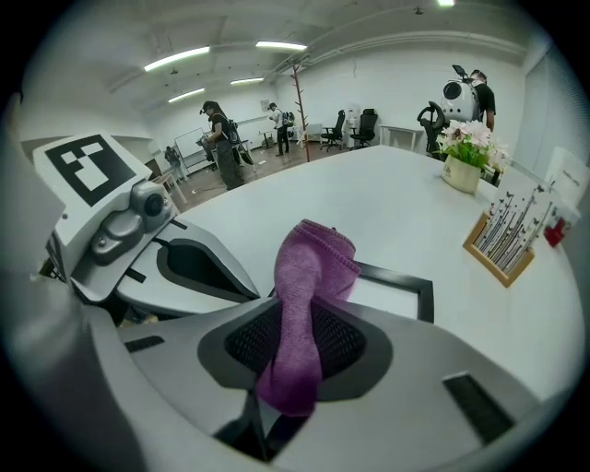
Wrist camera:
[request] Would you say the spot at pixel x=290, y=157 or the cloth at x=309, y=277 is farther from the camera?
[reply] The spot at pixel x=290, y=157
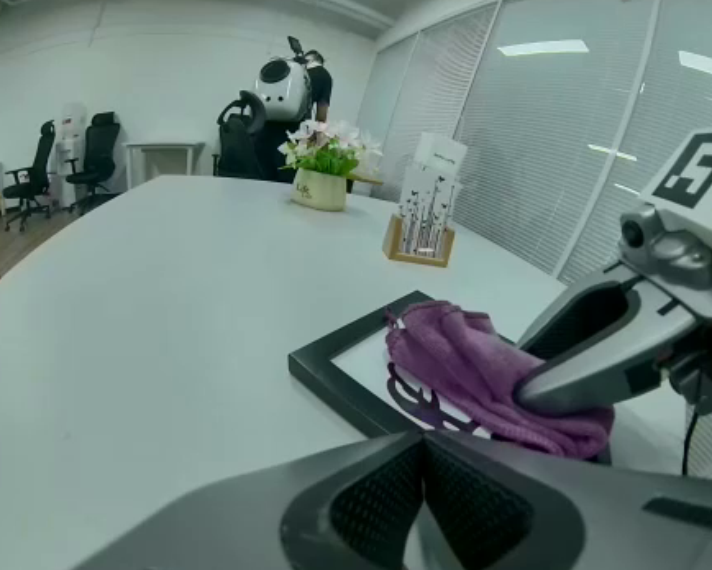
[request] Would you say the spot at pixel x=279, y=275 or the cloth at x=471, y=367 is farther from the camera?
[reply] The spot at pixel x=279, y=275
